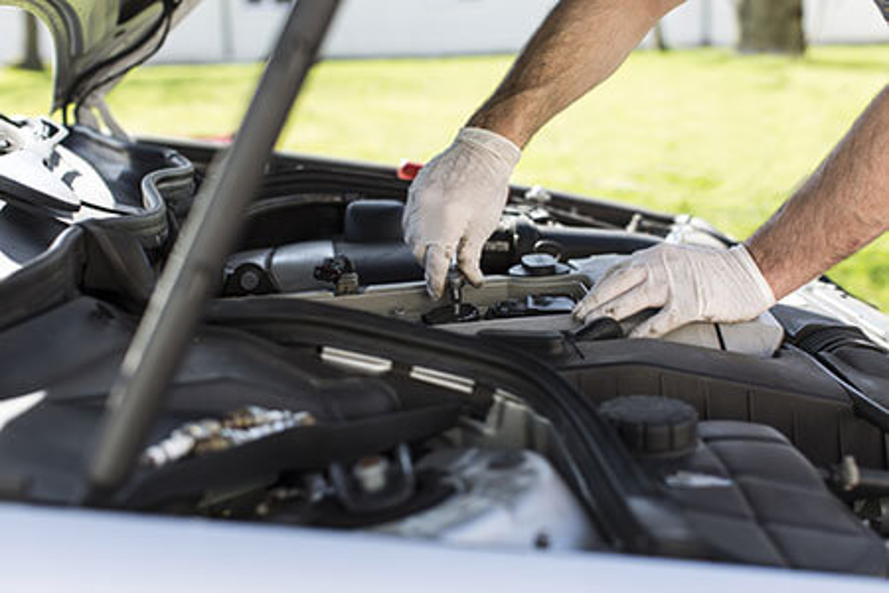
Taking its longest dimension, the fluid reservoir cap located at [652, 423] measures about 7 cm.
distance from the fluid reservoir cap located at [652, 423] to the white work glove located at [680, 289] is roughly 30 cm
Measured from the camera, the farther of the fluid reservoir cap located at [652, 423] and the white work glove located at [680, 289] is the white work glove.
